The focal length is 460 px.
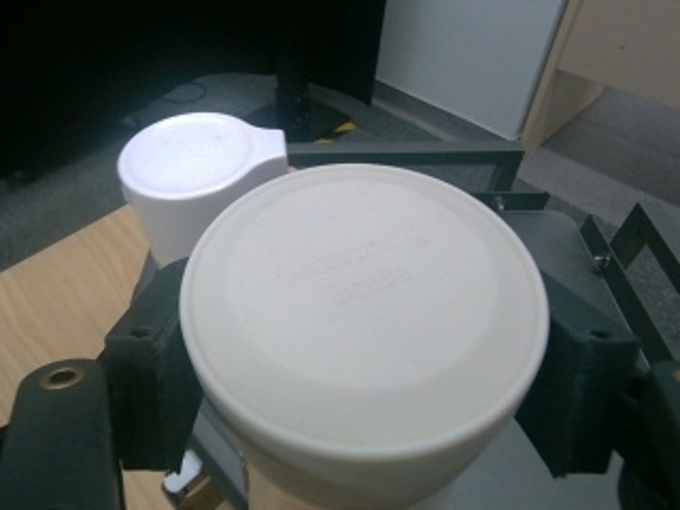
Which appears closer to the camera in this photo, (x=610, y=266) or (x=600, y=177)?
(x=610, y=266)

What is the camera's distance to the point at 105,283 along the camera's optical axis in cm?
46.9

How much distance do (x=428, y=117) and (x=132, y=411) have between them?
1934 millimetres

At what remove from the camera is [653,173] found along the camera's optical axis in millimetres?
1654

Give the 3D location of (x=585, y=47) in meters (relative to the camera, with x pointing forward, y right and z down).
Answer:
(1.330, 0.677, -0.574)

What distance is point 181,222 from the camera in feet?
0.585

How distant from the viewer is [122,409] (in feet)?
0.228

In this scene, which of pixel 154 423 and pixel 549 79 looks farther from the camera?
pixel 549 79

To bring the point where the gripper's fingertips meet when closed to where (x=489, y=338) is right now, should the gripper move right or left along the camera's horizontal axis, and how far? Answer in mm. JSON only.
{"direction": "right", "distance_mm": 21}

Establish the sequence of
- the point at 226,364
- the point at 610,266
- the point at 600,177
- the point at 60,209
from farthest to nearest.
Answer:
1. the point at 600,177
2. the point at 60,209
3. the point at 610,266
4. the point at 226,364

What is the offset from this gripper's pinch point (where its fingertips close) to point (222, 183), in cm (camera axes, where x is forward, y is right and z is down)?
(6.4, -4.6, -3.6)

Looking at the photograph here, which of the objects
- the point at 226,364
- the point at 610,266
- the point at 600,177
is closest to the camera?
the point at 226,364

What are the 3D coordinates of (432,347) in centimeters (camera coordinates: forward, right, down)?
(6.7, 1.3, 1.3)

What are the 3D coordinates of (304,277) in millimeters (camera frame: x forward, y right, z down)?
(73, -6, 4)

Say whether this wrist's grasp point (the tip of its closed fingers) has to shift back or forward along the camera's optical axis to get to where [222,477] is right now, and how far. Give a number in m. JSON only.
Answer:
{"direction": "forward", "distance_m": 0.111}

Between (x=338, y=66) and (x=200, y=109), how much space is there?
59.1cm

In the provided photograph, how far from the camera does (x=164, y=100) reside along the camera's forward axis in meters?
1.871

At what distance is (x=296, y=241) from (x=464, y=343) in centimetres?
3.0

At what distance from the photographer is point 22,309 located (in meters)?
0.443

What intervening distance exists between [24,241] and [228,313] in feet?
5.316

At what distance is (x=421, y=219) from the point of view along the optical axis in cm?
8.1

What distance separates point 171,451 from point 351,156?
276mm

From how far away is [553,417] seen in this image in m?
0.081

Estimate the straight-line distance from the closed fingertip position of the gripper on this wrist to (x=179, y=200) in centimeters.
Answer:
9.1

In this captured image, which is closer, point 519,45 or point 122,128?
point 519,45

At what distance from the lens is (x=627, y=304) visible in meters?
0.293

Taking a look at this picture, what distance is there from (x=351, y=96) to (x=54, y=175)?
47.86 inches
